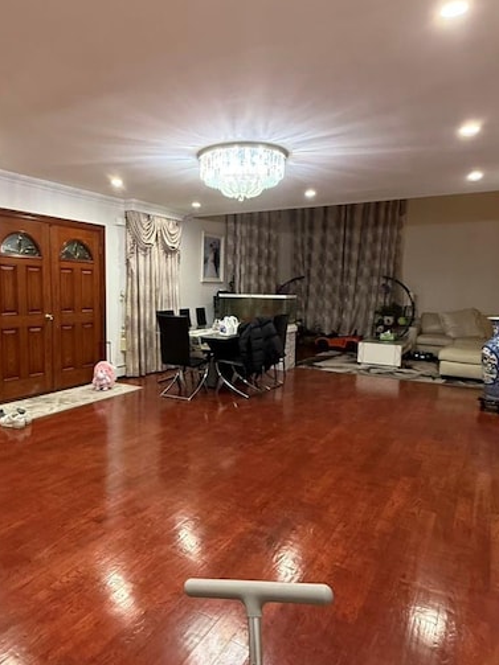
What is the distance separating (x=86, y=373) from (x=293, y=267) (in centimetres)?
620

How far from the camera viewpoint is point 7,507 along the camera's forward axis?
2676mm

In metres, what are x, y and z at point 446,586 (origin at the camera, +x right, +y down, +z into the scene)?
(0.87, 1.16, 2.27)

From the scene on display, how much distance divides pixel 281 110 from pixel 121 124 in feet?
3.80

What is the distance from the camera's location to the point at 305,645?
1822mm

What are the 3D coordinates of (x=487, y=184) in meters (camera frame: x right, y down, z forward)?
(2.68, -1.70, 5.93)

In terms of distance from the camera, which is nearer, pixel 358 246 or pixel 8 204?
pixel 8 204

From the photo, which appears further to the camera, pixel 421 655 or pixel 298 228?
pixel 298 228

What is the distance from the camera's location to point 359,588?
219 centimetres

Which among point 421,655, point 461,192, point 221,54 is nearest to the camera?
point 421,655

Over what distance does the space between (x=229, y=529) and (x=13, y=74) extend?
2806mm

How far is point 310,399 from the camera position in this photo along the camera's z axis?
568 cm

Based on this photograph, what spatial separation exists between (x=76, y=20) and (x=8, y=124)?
1.64 meters

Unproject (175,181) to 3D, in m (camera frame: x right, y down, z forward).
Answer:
(-0.86, -1.69, 5.28)

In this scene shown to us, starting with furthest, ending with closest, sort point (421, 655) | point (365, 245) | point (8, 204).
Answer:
point (365, 245) > point (8, 204) > point (421, 655)

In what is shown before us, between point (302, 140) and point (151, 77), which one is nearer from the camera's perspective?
point (151, 77)

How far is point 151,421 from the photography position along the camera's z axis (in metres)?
4.60

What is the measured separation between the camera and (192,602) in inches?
79.0

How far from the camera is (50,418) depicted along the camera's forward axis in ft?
14.8

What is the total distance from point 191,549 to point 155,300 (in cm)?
493

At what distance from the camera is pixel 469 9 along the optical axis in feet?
7.02

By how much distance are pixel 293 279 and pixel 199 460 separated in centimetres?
757

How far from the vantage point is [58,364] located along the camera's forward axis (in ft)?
18.4
